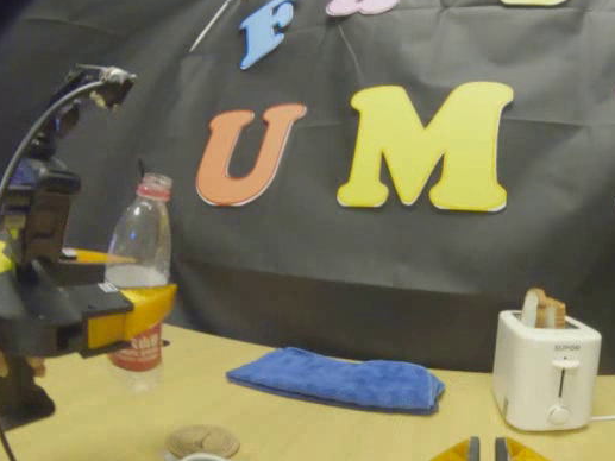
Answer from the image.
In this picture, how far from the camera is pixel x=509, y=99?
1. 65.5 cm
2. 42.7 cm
1.
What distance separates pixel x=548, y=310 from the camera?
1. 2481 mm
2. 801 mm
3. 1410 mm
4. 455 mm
4.
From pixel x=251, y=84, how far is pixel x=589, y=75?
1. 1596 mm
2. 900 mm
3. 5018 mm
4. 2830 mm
2.
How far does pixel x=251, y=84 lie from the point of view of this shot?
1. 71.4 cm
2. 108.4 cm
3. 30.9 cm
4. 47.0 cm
2.
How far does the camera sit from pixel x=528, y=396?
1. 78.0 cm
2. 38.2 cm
2.
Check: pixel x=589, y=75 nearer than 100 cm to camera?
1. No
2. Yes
2.
